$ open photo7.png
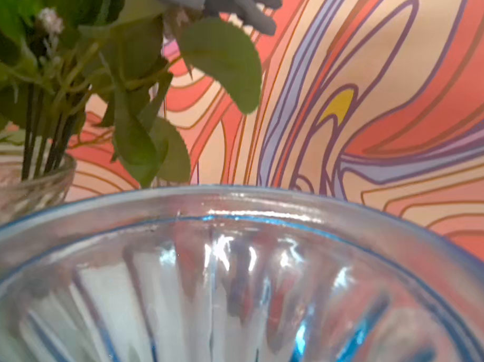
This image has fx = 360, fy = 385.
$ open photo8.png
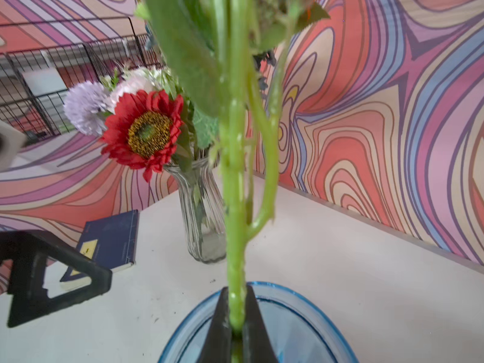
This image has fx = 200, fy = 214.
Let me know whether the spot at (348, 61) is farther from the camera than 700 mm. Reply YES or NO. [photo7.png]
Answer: NO
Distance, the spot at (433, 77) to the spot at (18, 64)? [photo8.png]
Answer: 718 mm
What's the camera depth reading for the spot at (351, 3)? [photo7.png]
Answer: 341 mm
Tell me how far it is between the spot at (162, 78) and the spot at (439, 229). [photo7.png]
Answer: 252 mm
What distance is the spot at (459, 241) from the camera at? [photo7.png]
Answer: 294 mm
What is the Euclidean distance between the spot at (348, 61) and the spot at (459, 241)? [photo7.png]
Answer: 174 mm
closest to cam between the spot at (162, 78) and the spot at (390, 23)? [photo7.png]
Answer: The spot at (162, 78)
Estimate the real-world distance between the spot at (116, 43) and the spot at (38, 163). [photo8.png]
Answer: 313 mm
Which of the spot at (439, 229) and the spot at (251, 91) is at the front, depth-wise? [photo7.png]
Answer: The spot at (251, 91)
